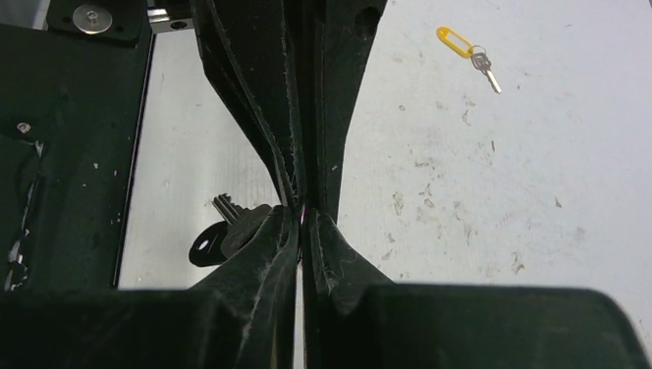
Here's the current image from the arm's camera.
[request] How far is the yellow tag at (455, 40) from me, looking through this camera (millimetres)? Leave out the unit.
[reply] 490
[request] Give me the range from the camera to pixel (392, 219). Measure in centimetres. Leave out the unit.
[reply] 38.6
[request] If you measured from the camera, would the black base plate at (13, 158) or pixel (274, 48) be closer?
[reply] pixel (274, 48)
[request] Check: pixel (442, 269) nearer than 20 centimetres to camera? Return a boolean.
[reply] False
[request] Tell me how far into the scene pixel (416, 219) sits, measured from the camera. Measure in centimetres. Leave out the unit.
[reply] 39.5
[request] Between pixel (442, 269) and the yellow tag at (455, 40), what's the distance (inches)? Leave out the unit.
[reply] 10.5
